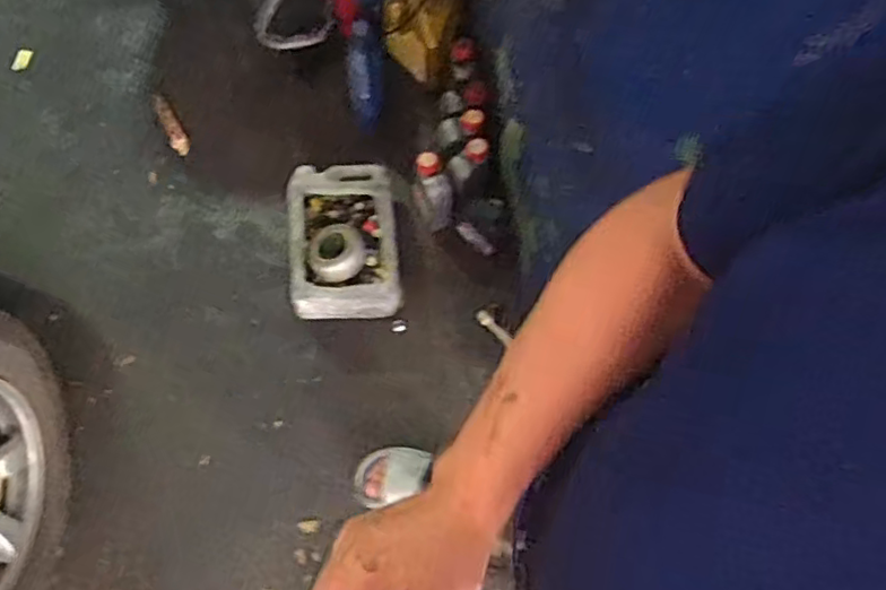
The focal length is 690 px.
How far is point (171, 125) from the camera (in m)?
1.810
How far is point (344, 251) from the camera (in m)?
1.498
